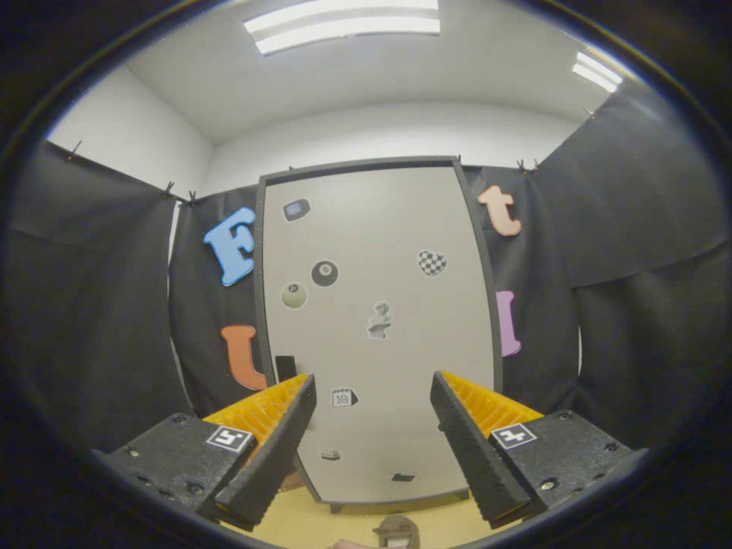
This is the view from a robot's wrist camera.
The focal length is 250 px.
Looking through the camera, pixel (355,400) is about 34.7 centimeters away.
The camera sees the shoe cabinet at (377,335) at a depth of 36.0 centimeters.
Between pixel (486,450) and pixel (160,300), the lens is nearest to pixel (486,450).
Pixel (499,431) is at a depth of 6.4 centimeters.
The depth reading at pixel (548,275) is 83.5 centimeters.
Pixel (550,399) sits 73.2 centimeters from the camera.
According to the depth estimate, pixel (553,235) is 85.5 centimeters from the camera.
